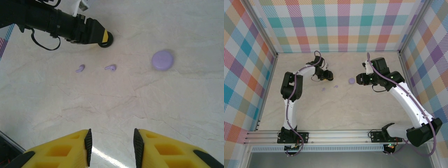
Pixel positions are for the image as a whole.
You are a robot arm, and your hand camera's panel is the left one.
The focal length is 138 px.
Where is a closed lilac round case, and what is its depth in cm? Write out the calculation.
Location: (162, 60)
Edges: (151, 60), (173, 60)
Size in the image = 173 - 151 = 22 px
Physical size: about 4.9 cm
Distance = focal length * physical size / size in the image = 138 * 4.9 / 22 = 30.7 cm
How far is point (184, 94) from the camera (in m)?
0.308
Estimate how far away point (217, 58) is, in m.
0.298
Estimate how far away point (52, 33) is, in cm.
29.3
